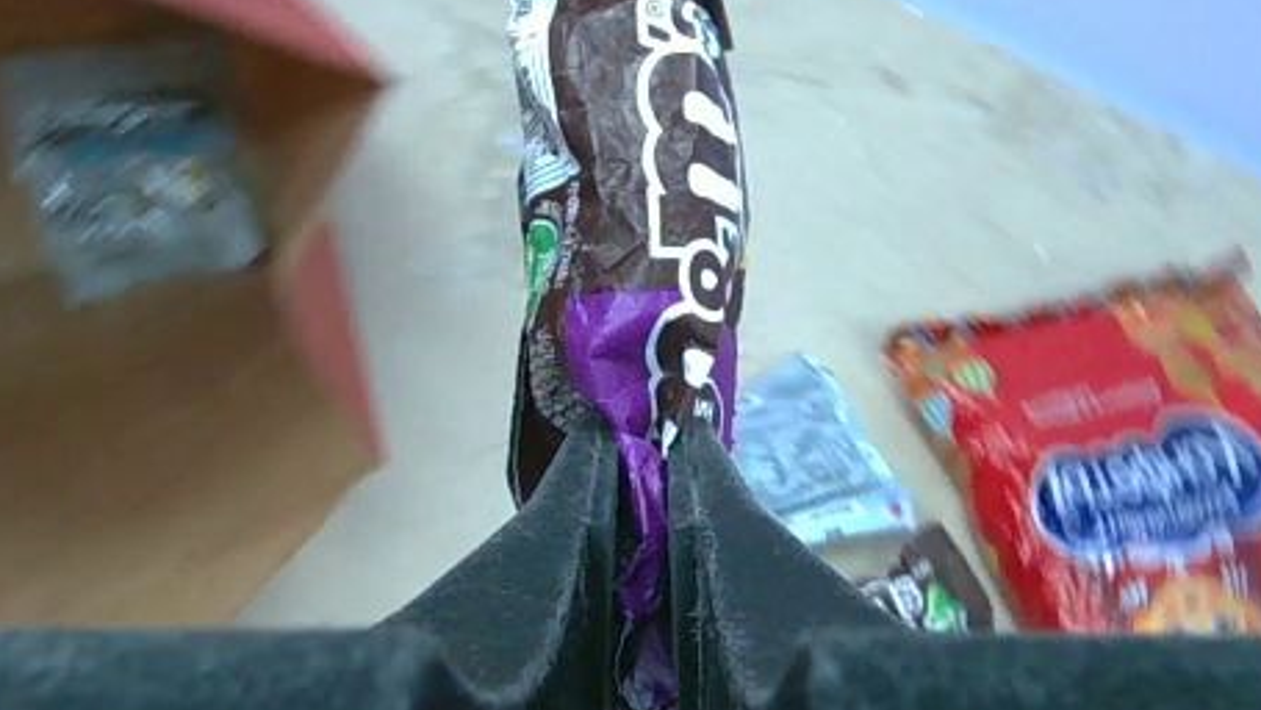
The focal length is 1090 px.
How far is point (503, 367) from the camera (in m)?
0.499
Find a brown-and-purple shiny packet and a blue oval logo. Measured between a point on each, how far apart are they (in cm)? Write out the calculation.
Brown-and-purple shiny packet: pixel (636, 312), depth ≈ 14.1 cm
Blue oval logo: pixel (1176, 481), depth ≈ 48.6 cm
Offset in the image plane ≈ 24.8 cm
Depth offset = 48.6 - 14.1 = 34.5 cm
Straight-line distance = √(offset in the image plane² + depth offset²) = √(24.8² + 34.5²) = 42.5 cm
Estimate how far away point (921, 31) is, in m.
0.683
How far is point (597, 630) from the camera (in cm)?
7.8
